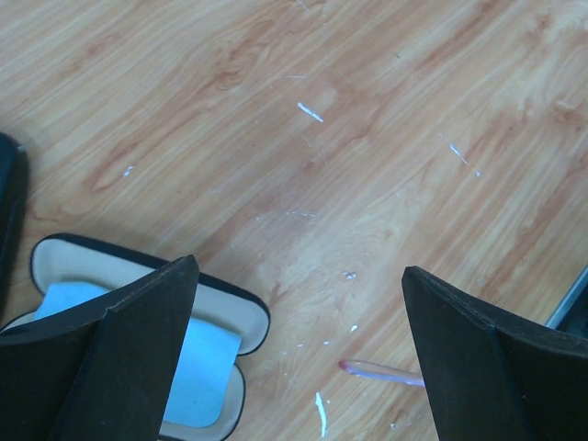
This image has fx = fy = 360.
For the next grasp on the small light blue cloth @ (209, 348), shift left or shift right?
Aligning the TCP with the small light blue cloth @ (209, 348) requires a shift to the left.
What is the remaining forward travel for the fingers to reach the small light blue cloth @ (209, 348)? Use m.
The approach-axis offset between the TCP and the small light blue cloth @ (209, 348) is 0.013 m.
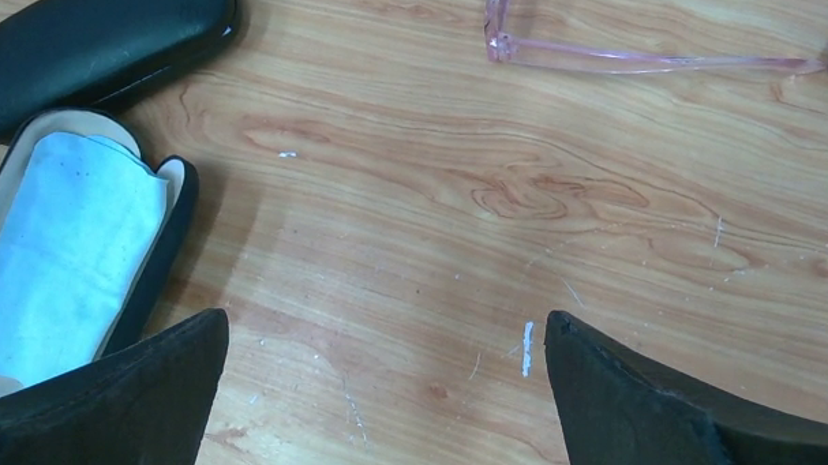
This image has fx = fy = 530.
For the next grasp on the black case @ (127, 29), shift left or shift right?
Aligning the TCP with the black case @ (127, 29) requires a shift to the left.
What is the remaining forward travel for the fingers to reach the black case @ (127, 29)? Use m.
The approach-axis offset between the TCP and the black case @ (127, 29) is 0.170 m.
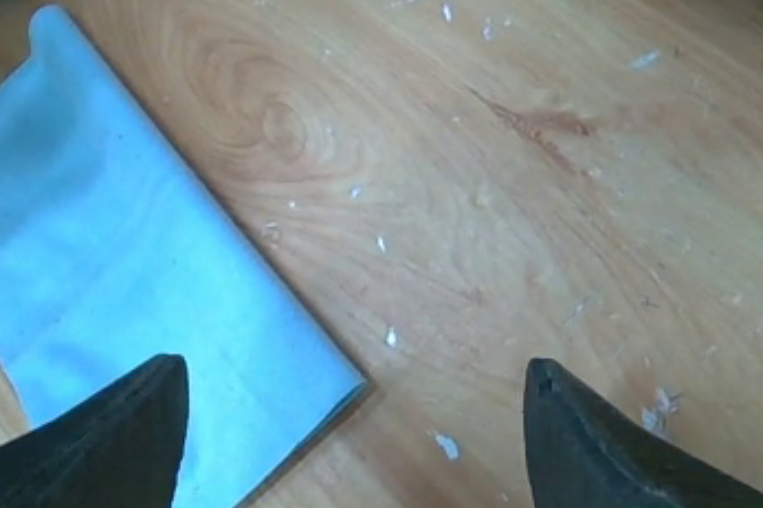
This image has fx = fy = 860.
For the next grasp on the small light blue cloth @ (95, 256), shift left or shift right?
Aligning the TCP with the small light blue cloth requires a shift to the left.
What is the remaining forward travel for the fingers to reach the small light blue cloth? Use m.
The approach-axis offset between the TCP and the small light blue cloth is 0.063 m.
